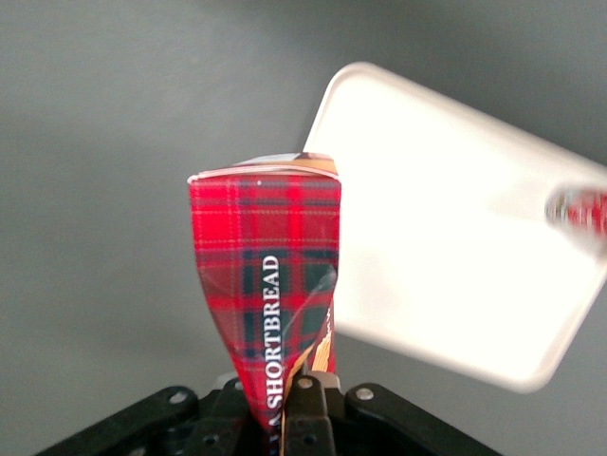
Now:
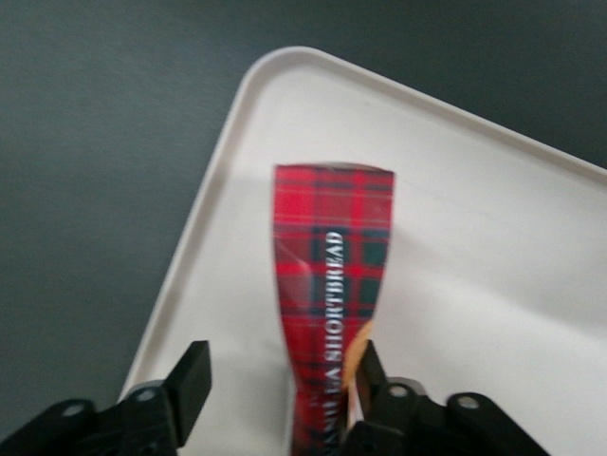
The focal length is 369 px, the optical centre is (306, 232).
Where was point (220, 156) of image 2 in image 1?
[311, 132]
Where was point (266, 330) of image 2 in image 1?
hidden
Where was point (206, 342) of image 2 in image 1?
on the gripper
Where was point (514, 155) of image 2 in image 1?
[477, 131]
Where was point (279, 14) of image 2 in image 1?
[345, 43]
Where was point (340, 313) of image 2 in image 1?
moved
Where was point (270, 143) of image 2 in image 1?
[339, 124]
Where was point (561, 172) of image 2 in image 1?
[503, 141]
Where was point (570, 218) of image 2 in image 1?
[506, 168]
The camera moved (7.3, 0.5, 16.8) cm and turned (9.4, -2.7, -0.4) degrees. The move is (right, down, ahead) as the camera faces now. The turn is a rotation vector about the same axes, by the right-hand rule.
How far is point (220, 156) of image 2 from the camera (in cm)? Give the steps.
Same point in image 1: (311, 132)
Lens distortion: small
Without the rotation = (311, 132) rotated by (-9.4, 2.7, 0.4) degrees = (329, 195)
Parallax in x = 329 − 220 = 109 px
Pixels from centre = 329 − 306 = 23 px
Depth = (focal length × move right − pixels from centre × move ahead) / parallax = (369 × 7.3 − 23 × 16.8) / 109 = (2693.7 − 386.4) / 109 = 2307.3 / 109 = 21.2 cm
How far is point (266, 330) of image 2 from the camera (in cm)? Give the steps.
Same point in image 1: hidden, so can't triangulate
Depth ≈ 22.2 cm
